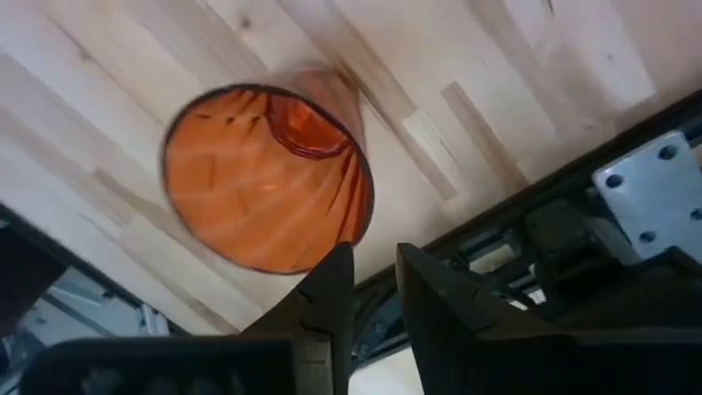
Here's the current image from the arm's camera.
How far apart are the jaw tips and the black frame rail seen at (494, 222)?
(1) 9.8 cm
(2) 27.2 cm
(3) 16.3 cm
(3) 16.3 cm

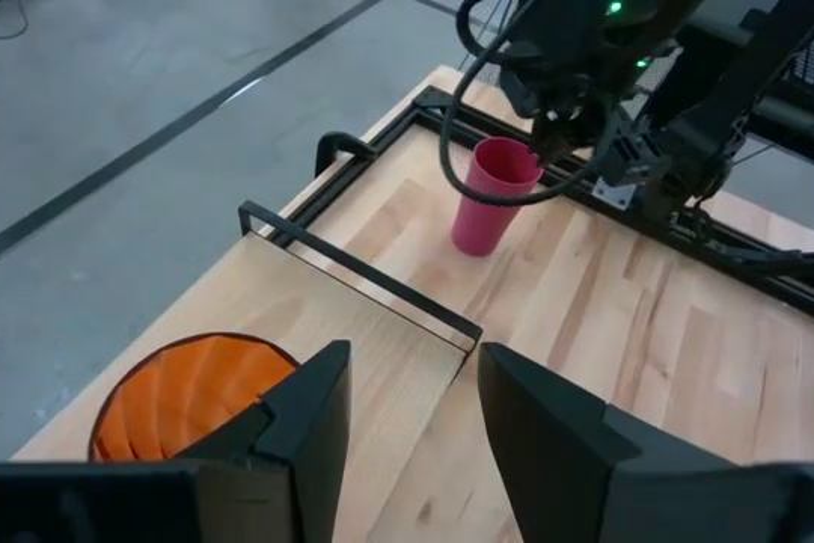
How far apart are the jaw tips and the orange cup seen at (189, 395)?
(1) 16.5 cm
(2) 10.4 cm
(1) 16.5 cm

